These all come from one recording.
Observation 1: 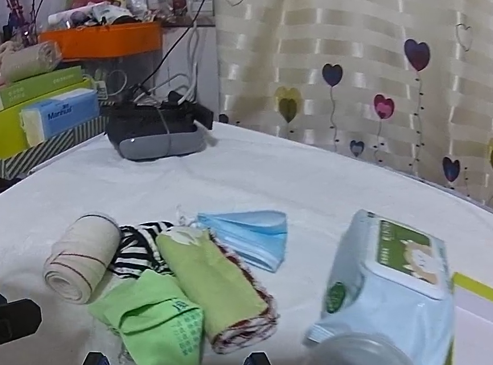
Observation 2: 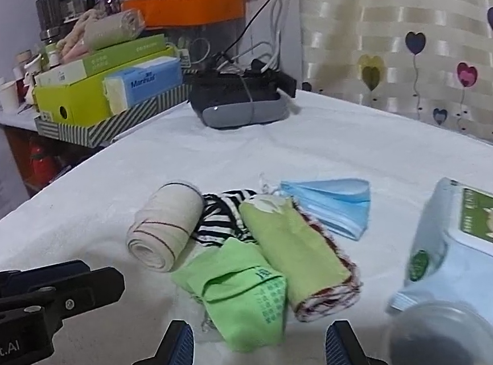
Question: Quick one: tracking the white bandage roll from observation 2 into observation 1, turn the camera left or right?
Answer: left

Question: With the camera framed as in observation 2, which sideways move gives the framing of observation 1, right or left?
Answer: right

